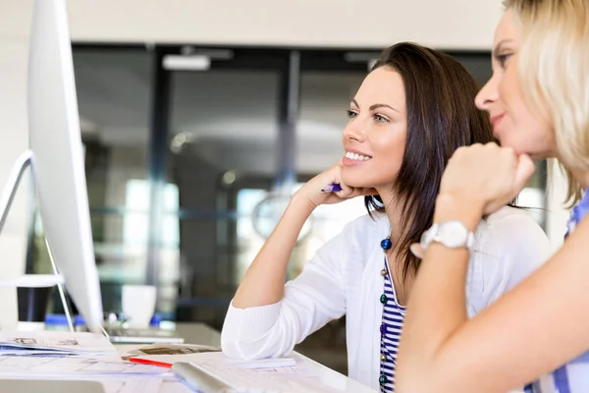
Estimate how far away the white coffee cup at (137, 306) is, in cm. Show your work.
Edge pixels: (139, 284), (139, 328)
Physical size parallel to the image plane ≈ 12.4 cm
Size in the image = 328 - 284 = 44 px
Focal length ≈ 740 px
Depth = focal length * physical size / size in the image = 740 * 12.4 / 44 = 208.5 cm
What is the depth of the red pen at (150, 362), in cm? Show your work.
Edge pixels: (128, 358), (172, 365)
Physical size parallel to the image plane ≈ 7.2 cm
Size in the image = sqrt((172 - 128)^2 + (365 - 358)^2) = 45 px
Depth = focal length * physical size / size in the image = 740 * 7.2 / 45 = 118.4 cm
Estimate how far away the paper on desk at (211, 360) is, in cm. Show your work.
Edge pixels: (128, 359), (295, 359)
Physical size parallel to the image plane ≈ 28.9 cm
Size in the image = 295 - 128 = 167 px
Depth = focal length * physical size / size in the image = 740 * 28.9 / 167 = 128.1 cm
